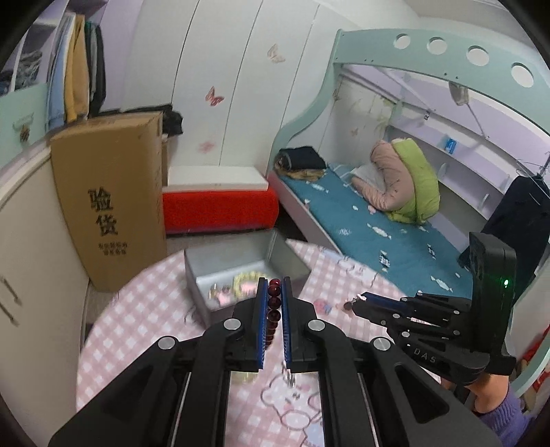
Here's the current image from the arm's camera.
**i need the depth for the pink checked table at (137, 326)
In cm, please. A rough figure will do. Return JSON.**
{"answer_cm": 21}

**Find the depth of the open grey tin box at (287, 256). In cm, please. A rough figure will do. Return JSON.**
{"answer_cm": 31}

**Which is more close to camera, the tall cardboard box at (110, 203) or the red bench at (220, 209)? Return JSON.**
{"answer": "tall cardboard box"}

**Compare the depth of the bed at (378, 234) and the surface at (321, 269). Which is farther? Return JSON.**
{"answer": "bed at (378, 234)"}

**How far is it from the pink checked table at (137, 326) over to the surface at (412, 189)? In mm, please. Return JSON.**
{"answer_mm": 1589}

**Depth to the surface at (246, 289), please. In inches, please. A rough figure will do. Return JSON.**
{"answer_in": 12}

